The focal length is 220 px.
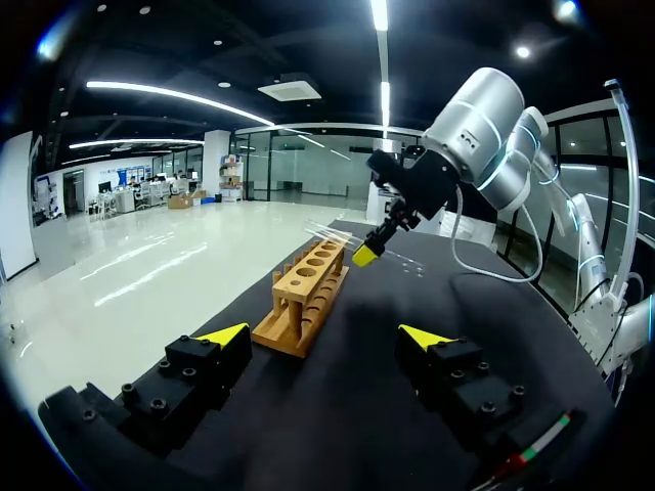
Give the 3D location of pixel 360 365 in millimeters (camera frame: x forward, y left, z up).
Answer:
(214, -31, -129)

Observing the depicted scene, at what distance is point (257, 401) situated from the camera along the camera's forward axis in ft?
0.508

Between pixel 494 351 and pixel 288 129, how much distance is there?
6.675 m

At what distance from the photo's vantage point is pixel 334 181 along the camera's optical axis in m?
5.825

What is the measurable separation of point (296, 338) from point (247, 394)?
89 millimetres

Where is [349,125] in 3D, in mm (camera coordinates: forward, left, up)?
(5089, -453, 3334)

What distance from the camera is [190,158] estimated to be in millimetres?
5536

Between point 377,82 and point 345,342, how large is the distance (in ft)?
13.067

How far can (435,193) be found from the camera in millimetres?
244

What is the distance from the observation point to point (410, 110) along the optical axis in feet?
12.246

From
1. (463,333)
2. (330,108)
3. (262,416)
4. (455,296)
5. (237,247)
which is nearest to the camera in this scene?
(262,416)

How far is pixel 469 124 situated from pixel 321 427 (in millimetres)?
363

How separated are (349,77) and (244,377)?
3.988 metres

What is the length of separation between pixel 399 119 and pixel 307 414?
18.263 ft

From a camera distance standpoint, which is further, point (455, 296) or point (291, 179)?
point (291, 179)

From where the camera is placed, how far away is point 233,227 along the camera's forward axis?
3.668 meters

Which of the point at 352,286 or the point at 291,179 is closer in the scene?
the point at 352,286

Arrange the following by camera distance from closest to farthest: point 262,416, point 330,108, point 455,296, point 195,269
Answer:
point 262,416
point 455,296
point 195,269
point 330,108

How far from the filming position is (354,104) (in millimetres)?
3895

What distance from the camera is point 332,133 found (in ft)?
18.066

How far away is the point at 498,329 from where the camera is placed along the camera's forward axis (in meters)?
0.259

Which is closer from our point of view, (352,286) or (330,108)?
(352,286)

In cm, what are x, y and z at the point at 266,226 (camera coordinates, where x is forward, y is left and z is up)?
(381.0, 120.8, 42.1)
